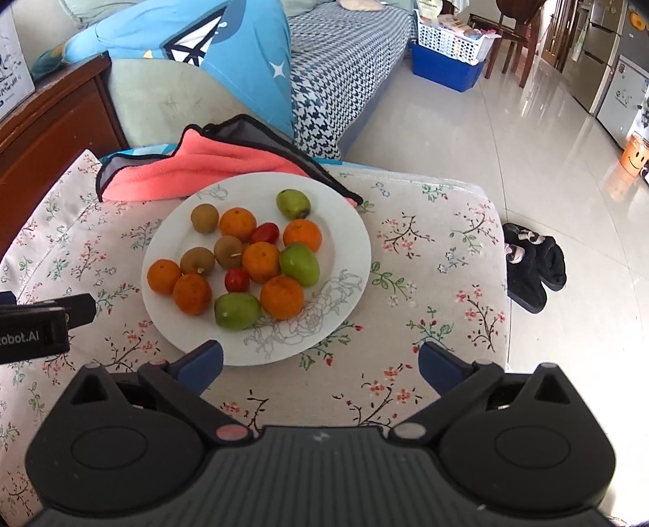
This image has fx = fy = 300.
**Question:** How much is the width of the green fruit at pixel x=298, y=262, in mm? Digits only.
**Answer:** 34

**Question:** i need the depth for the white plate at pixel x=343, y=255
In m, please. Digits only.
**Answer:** 0.253

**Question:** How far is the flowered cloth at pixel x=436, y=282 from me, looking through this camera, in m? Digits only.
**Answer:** 0.253

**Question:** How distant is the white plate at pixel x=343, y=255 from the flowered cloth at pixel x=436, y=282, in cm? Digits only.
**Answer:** 8.6

